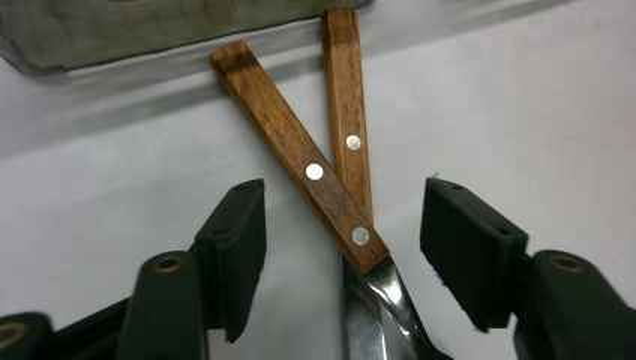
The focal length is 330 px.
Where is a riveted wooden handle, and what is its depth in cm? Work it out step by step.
Pixel: (234, 63)
Edge pixels: (222, 46), (376, 264)
Span in pixels = sqrt((376 - 222)^2 + (264 - 46)^2) = 267 px
True span ≈ 9.8 cm
Distance from the camera = focal length * true span / span in pixels = 330 * 9.8 / 267 = 12.1 cm
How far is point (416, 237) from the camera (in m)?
0.136
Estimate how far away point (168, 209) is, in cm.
11.5
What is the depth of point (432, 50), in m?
0.162
